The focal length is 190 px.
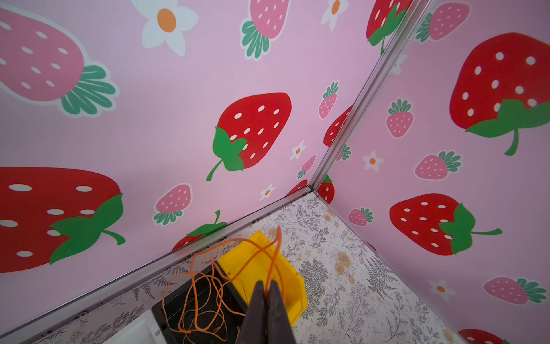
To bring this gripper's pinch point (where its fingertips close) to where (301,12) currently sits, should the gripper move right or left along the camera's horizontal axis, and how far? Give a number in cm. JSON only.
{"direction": "right", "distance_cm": 5.3}

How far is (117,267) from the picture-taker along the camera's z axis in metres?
0.372

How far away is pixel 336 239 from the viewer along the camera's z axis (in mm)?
618

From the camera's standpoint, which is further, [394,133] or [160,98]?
[394,133]

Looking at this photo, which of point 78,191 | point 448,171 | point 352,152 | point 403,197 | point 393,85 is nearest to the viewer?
point 78,191

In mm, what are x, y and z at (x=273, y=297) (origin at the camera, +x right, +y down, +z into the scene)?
(3, 45, 79)

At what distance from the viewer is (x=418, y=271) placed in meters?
0.602

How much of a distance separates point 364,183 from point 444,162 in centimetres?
21.4

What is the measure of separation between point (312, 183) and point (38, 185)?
0.726 metres

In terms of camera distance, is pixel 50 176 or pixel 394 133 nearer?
pixel 50 176

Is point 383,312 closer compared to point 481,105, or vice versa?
point 481,105

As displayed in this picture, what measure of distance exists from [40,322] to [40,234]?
185 mm

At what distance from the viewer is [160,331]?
0.923ft

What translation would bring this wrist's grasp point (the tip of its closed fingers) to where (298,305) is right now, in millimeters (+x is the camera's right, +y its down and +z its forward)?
(68, 192, 307)

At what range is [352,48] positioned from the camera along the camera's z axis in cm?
41.7

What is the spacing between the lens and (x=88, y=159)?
0.757 ft

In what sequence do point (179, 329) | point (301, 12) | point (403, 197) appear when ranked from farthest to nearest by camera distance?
point (403, 197) → point (179, 329) → point (301, 12)

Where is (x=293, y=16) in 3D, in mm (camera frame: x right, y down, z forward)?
(39, -225, 283)

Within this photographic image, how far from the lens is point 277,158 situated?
51.0 centimetres

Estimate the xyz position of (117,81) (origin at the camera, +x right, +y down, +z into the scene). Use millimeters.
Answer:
(-157, -98, 203)

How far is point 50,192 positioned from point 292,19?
382 mm

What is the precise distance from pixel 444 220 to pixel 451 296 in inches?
8.58

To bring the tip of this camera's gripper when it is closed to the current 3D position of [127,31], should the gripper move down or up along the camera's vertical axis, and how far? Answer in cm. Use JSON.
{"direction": "up", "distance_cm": 18.4}

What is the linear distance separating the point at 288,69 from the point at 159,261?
0.460m

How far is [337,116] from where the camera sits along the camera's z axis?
22.75 inches

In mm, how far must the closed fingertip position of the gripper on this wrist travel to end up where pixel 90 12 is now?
247

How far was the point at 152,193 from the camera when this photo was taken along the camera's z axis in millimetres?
322
